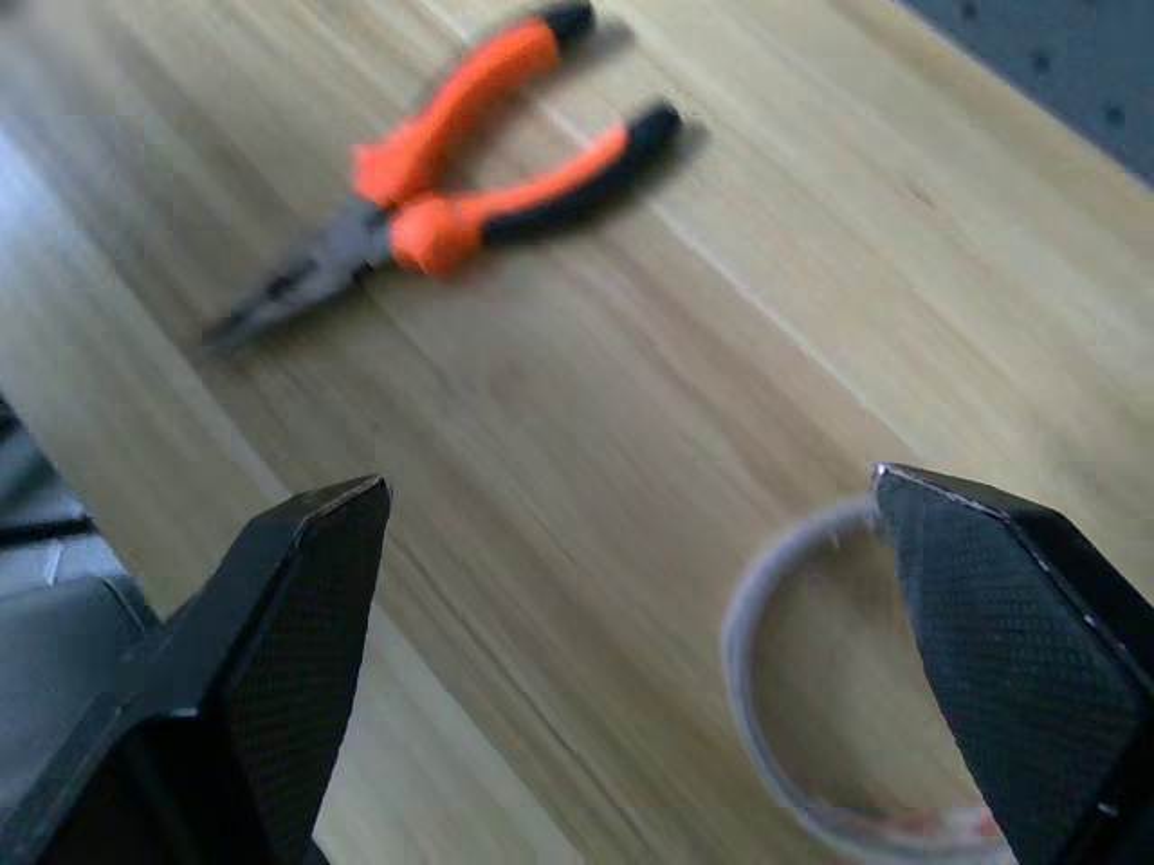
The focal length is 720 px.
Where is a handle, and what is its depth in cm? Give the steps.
Position in the image: (439, 229)
Edge pixels: (394, 252), (673, 140)
Size in pixels = √((673 - 394)² + (252 - 140)²) = 301 px
Physical size ≈ 9.1 cm
Depth = focal length · physical size / size in pixels = 720 · 9.1 / 301 = 21.8 cm
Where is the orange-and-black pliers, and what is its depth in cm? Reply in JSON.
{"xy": [393, 220], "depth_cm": 21.2}
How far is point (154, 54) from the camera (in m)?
0.253
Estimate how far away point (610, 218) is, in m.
0.216
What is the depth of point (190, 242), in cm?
23.4
